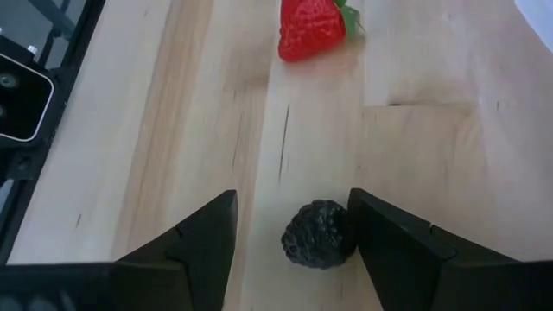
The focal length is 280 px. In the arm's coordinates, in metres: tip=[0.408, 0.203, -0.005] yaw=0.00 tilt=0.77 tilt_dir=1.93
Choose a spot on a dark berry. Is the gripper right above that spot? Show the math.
Dark berry: pixel (319, 233)
Where the gripper would land: (303, 202)
Offset right in the picture ≈ 0.007 m
Offset up in the picture ≈ -0.013 m
Picture right, in the arm's axes = (cos(yaw), sin(yaw)) = (cos(0.00), sin(0.00)) = (1.000, 0.000)
Picture up, in the arm's axes = (-sin(yaw), cos(yaw)) = (0.000, 1.000)
Move = offset right × picture right + offset up × picture up = 0.007 × (1.000, 0.000) + (-0.013) × (0.000, 1.000) = (0.007, -0.013) m
Target = tip + move = (0.408, 0.203) + (0.007, -0.013) = (0.415, 0.190) m
Distance to move = √(0.007² + (-0.013)²) = 0.015 m
Lined up (within 0.02 m)? 0.015 < 0.02, so yes
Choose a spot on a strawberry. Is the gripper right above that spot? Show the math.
Strawberry: pixel (312, 28)
Where the gripper would land: (303, 202)
Offset right in the picture ≈ 0.009 m
Offset up in the picture ≈ 0.074 m
Picture right, in the arm's axes = (cos(yaw), sin(yaw)) = (cos(0.00), sin(0.00)) = (1.000, 0.000)
Picture up, in the arm's axes = (-sin(yaw), cos(yaw)) = (0.000, 1.000)
Move = offset right × picture right + offset up × picture up = 0.009 × (1.000, 0.000) + 0.074 × (0.000, 1.000) = (0.009, 0.074) m
Target = tip + move = (0.408, 0.203) + (0.009, 0.074) = (0.417, 0.277) m
Distance to move = √(0.009² + 0.074²) = 0.075 m
Lined up (within 0.02 m)? 0.075 ≥ 0.02, so no
